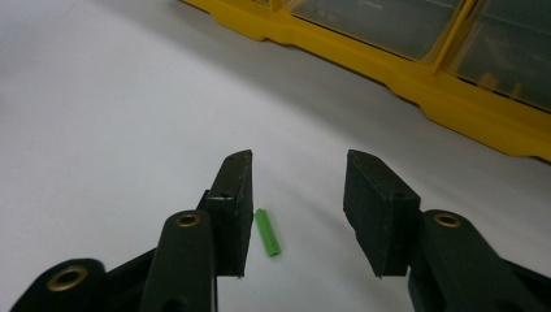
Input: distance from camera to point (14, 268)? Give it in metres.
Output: 0.150 m
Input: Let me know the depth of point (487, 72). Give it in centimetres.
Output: 15.1 cm
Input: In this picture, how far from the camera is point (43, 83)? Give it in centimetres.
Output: 22.9 cm
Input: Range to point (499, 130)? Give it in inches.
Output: 5.9 in
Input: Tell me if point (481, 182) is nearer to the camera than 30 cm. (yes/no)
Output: yes
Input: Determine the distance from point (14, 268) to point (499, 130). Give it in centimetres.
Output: 26.9 cm
